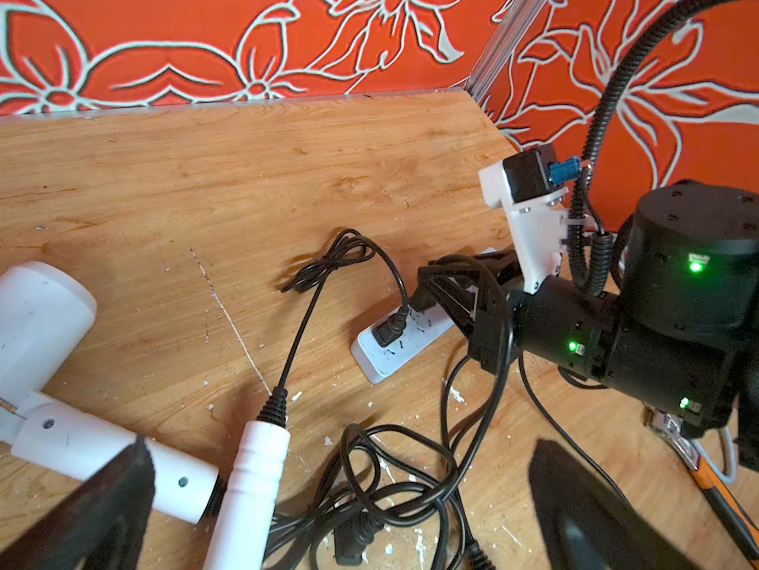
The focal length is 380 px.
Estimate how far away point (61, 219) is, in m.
0.350
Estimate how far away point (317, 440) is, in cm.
31.6
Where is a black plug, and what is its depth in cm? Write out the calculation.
Position in the image: (353, 535)
Edges: (337, 563), (367, 513)
Apparent size = sqrt((367 - 337)**2 + (563 - 513)**2) = 58 px
Actual size ~ 4.2 cm
Distance = focal length * actual size / apparent size = 380 * 4.2 / 58 = 27.5 cm
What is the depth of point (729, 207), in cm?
18.4
